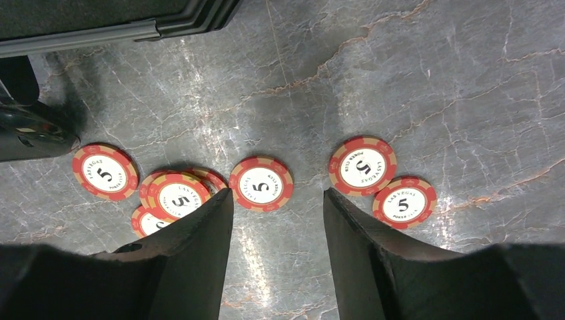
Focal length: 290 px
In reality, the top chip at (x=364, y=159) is 0.040 metres wide.
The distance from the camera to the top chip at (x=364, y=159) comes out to 0.167 metres.
